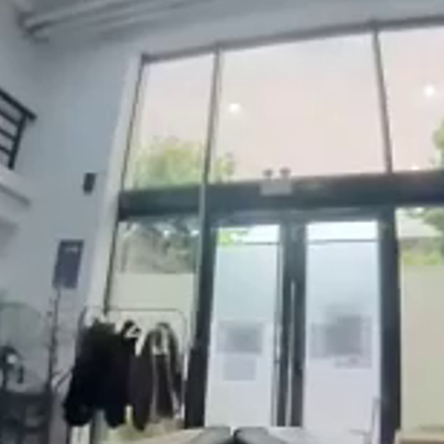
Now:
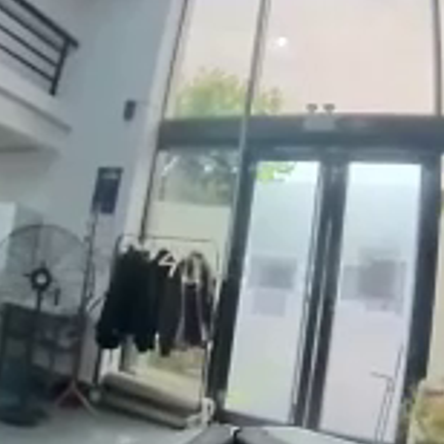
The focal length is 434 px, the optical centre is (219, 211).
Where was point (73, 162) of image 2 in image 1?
[33, 236]
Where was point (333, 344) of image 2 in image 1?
[305, 404]
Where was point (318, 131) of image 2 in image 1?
[275, 195]
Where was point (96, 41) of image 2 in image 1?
[53, 115]
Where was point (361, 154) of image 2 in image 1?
[318, 214]
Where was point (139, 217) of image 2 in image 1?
[103, 289]
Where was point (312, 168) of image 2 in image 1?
[272, 230]
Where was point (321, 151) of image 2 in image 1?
[279, 214]
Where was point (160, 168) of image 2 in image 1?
[120, 238]
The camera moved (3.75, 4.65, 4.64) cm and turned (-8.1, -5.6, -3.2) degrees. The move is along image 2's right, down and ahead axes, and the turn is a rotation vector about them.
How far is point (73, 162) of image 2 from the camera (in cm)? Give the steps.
In image 1: (33, 236)
Lens distortion: too large to triangulate
Depth ~ 406.2 cm
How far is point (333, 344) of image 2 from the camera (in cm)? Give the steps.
In image 1: (305, 404)
Lens distortion: too large to triangulate
Depth ~ 320.6 cm
